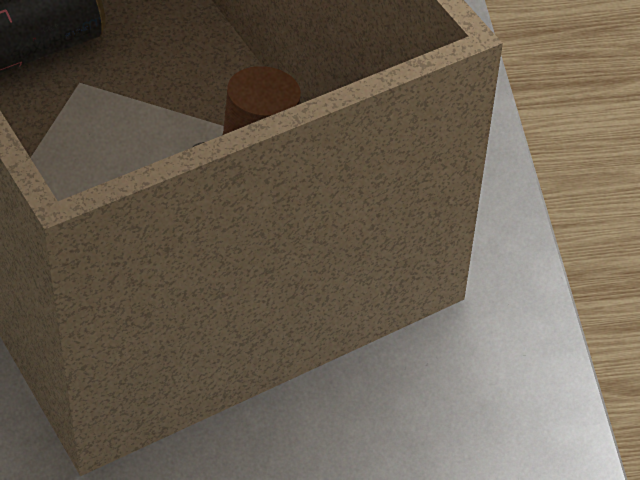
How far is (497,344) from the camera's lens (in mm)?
1075

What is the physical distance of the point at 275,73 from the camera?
106.1cm

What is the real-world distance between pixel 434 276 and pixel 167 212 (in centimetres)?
23.2

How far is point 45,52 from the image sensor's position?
119.0 centimetres

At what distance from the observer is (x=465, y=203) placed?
1.017 metres

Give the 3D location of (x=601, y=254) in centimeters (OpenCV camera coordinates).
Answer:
(30.4, 1.6, 192.1)

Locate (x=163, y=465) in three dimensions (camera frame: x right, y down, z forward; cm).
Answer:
(-8.9, 12.9, 101.4)

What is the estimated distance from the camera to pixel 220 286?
94.7cm

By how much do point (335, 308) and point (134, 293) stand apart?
0.154 meters

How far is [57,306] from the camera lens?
0.885 metres

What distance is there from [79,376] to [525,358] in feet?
0.926

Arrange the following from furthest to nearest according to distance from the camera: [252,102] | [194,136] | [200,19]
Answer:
1. [200,19]
2. [194,136]
3. [252,102]

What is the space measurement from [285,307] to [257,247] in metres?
0.067

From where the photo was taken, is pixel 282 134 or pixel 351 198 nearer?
pixel 282 134

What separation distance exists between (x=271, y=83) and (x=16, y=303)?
20.3 cm

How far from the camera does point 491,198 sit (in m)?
1.148

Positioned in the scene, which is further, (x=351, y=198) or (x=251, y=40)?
(x=251, y=40)

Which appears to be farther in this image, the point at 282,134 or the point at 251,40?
the point at 251,40

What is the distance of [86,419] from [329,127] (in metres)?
0.216

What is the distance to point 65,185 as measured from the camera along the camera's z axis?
1.132 m

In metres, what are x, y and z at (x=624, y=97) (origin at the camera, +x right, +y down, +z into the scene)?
(0.354, -0.166, 2.071)

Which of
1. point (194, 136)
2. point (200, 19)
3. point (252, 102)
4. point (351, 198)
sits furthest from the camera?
point (200, 19)

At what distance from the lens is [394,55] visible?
1.018 m
